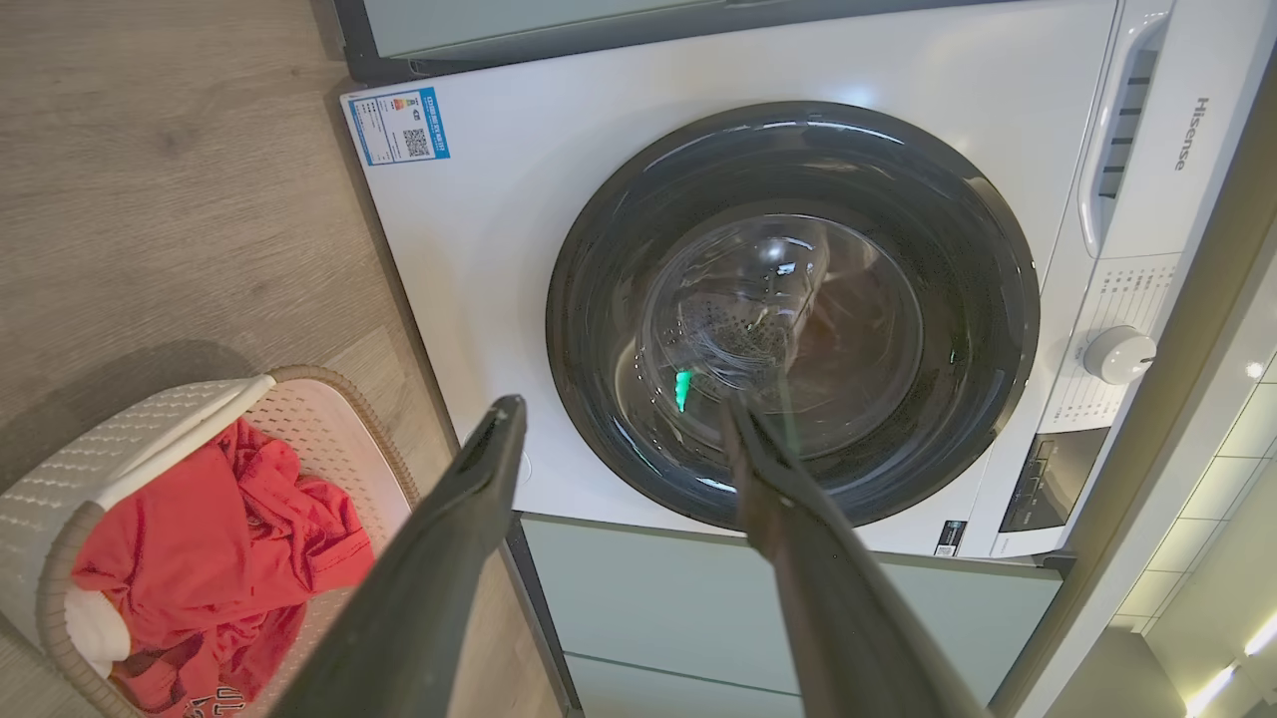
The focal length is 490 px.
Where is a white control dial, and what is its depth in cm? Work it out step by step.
Pixel: (1118, 353)
Endpoints: (1104, 382), (1133, 328)
Size in pixels = sqrt((1133 - 1104)**2 + (382 - 328)**2) = 61 px
Physical size ~ 5.4 cm
Distance from the camera = focal length * physical size / size in pixels = 490 * 5.4 / 61 = 43.4 cm
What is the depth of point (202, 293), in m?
0.418
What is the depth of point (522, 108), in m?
0.473
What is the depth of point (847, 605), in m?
0.062
